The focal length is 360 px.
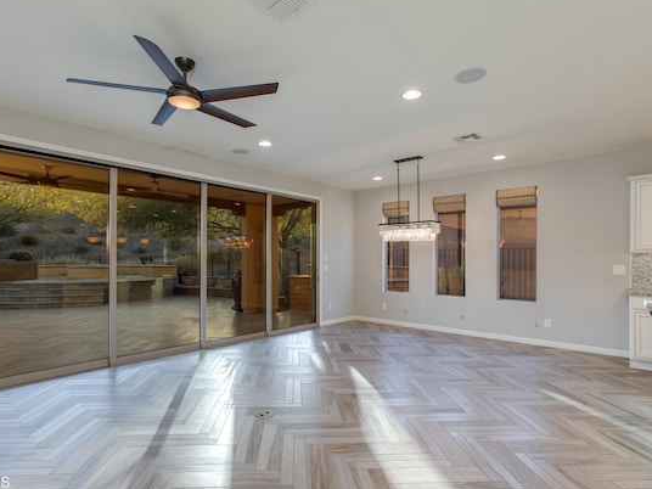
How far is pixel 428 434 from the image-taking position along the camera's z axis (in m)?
2.80

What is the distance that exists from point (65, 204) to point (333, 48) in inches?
139

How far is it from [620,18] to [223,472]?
12.5ft

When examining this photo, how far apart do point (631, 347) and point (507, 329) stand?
162cm

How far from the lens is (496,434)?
9.28ft

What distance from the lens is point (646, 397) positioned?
144 inches

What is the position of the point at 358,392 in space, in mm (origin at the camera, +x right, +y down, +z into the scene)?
(315, 1487, 3646)

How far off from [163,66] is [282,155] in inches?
119

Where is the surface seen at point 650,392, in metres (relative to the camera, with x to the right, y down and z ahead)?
(3.27, 1.50, 3.79)

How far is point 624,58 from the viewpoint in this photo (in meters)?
2.81

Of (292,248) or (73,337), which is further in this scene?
(292,248)

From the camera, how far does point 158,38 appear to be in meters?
2.46

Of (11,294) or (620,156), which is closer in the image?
(11,294)

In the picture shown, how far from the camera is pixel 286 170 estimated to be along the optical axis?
245 inches

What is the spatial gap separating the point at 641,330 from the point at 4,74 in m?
7.19

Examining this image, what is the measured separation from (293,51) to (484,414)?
3.35m

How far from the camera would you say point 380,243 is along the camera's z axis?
7515 mm

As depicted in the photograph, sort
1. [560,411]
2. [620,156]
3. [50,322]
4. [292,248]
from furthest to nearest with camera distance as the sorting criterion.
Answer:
[292,248], [620,156], [50,322], [560,411]

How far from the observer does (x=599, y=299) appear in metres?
5.30

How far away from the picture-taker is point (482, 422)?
303 cm

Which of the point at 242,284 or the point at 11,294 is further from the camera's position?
the point at 242,284

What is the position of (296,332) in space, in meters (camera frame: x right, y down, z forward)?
(-0.55, 1.58, 6.46)

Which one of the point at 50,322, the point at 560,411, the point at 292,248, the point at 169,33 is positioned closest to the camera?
the point at 169,33
